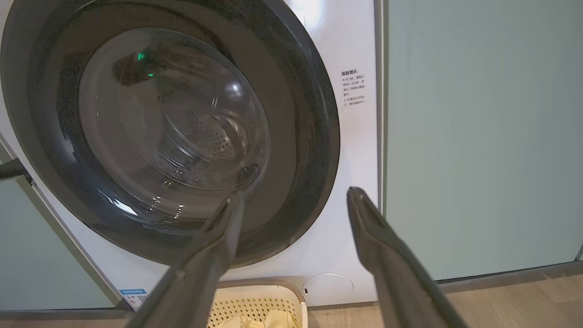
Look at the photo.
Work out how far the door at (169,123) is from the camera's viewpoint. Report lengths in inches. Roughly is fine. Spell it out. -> fifteen inches
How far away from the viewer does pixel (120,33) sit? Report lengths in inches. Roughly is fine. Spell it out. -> twelve inches
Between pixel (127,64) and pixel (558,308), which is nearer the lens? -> pixel (127,64)
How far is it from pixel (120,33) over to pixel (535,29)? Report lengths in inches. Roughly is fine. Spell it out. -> twenty inches
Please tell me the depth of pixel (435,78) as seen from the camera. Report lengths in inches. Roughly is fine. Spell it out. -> thirteen inches
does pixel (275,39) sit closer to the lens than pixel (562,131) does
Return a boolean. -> true
